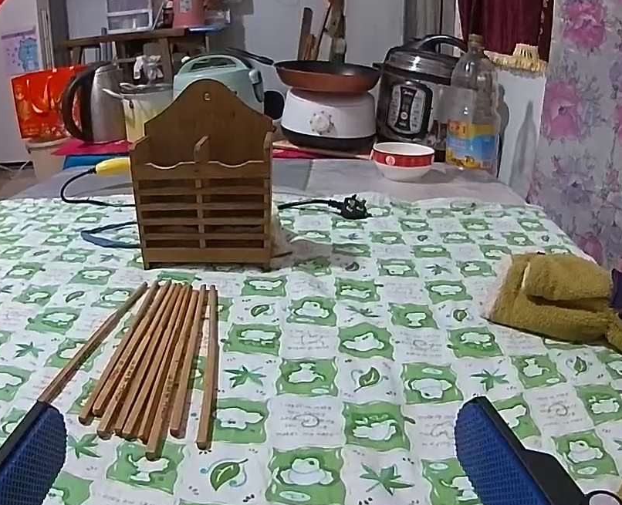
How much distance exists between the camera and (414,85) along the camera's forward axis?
1.004 meters

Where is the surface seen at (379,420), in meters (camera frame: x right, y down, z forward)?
(0.046, 0.109, 0.296)

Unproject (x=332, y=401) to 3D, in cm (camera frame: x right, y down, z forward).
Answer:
(1.6, 10.1, 31.3)

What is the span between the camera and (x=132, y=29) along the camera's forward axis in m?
2.068

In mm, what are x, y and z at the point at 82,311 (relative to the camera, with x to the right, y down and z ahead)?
(-213, 54, 406)

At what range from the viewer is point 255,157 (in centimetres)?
51.7

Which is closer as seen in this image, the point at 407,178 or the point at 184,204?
the point at 184,204

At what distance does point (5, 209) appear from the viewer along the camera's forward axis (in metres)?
0.703

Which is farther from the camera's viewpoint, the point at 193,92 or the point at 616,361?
the point at 193,92

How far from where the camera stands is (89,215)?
25.94 inches

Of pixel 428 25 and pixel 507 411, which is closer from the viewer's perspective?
pixel 507 411

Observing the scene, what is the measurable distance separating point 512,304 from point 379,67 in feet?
2.875

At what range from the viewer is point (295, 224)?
638 millimetres

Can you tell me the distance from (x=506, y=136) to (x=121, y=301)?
964 millimetres

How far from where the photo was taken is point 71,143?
1.179 metres

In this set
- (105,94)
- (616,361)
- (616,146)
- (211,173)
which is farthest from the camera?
(105,94)

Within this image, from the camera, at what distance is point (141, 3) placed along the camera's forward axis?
2018 millimetres

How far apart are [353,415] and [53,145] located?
2.116m

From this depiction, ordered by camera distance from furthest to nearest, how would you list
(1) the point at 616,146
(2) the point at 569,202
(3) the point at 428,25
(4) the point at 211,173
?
(3) the point at 428,25 → (2) the point at 569,202 → (1) the point at 616,146 → (4) the point at 211,173

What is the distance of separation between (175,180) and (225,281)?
116mm

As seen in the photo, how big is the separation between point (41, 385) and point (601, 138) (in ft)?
2.554

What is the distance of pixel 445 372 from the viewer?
0.345 m

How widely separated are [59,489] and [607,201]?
75.5 centimetres
